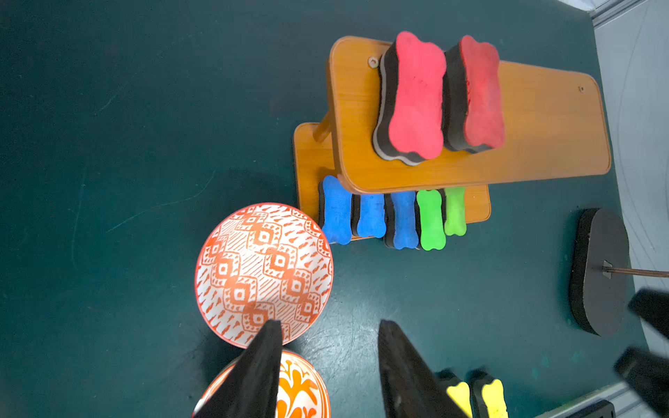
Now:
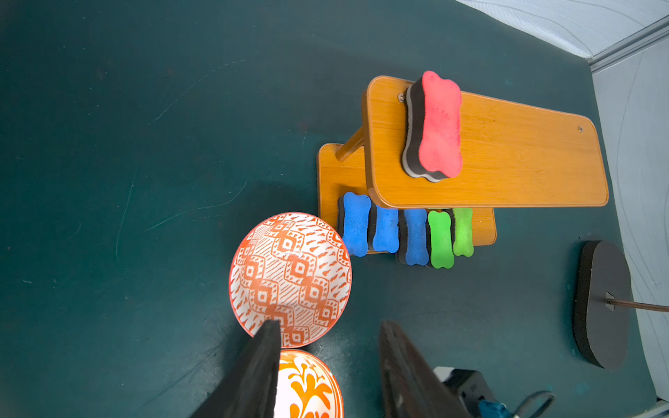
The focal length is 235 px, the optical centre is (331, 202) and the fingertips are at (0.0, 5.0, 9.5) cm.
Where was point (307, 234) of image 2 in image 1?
[284, 225]
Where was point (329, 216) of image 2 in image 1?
[310, 203]
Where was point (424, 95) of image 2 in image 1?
[398, 62]
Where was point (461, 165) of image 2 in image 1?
[441, 143]
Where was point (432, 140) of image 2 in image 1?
[406, 115]
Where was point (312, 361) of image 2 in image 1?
[295, 358]
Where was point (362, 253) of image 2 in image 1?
[346, 240]
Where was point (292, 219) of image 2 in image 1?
[264, 211]
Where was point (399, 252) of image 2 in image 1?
[386, 236]
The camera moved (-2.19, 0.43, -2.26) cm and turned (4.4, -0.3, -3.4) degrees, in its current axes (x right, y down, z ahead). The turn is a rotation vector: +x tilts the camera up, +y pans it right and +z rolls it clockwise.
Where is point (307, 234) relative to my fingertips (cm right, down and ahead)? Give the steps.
Same point in image 1: (284, 225)
Lens distortion: small
With the camera's turn undone = (284, 225) rotated by (-4.4, 0.3, 3.4) degrees = (283, 241)
Parallax in x = 283 − 307 = -24 px
Pixels from centre = 283 − 331 = -48 px
Depth = (focal length × move right − pixels from centre × move ahead) ÷ parallax = (235 × (-2.19) − (-48) × (-2.26)) ÷ (-24) = (-514.65 − 108.48) ÷ (-24) = -623.13 ÷ (-24) = 26.0 cm
Right of the camera ≈ -2.6 cm
Down from the camera ≈ 3.3 cm
Offset = (right, down, depth) − fingertips = (-2.6, 3.3, 26.0) − (0.0, 5.0, 9.5) = (-2.6, -1.7, 16.5) cm
Between the fingers? no
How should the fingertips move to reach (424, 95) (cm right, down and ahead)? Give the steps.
Same point in image 1: (398, 62)
Lens distortion: small
With the camera's turn undone = (398, 62) rotated by (-4.4, 0.3, 3.4) degrees = (404, 89)
Parallax in x = 404 − 424 = -20 px
Pixels from centre = 404 − 331 = 73 px
Depth = (focal length × move right − pixels from centre × move ahead) ÷ parallax = (235 × (-2.19) − 73 × (-2.26)) ÷ (-20) = (-514.65 − (-164.98)) ÷ (-20) = -349.67 ÷ (-20) = 17.5 cm
Right of the camera ≈ 7.0 cm
Down from the camera ≈ -7.5 cm
Offset = (right, down, depth) − fingertips = (7.0, -7.5, 17.5) − (0.0, 5.0, 9.5) = (7.0, -12.5, 8.0) cm
Between the fingers? no
